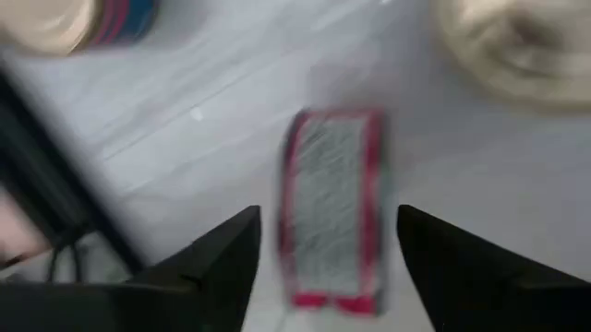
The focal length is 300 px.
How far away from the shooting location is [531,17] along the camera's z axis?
0.09 metres

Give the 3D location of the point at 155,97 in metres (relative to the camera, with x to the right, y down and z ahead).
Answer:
(-0.090, -0.045, 0.189)

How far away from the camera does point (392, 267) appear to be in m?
0.19

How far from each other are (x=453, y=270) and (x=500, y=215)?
0.11m

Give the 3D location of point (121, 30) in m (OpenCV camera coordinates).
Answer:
(-0.092, -0.072, 0.154)

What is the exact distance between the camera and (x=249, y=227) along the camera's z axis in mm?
89

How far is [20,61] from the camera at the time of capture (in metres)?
0.21

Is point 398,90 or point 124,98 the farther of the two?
point 124,98

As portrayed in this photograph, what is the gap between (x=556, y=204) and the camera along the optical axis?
0.14 m

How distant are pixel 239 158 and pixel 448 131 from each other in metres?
0.12

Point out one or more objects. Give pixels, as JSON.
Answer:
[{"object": "red-labelled can", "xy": [333, 207]}]

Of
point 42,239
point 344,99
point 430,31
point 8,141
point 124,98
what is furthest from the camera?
point 42,239

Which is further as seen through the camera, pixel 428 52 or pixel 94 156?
pixel 94 156

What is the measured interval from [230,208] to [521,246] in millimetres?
175

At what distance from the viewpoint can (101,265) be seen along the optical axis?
0.786 feet

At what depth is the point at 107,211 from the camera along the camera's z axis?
242 mm

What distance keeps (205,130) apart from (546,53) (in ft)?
0.54

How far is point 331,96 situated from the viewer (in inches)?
6.17
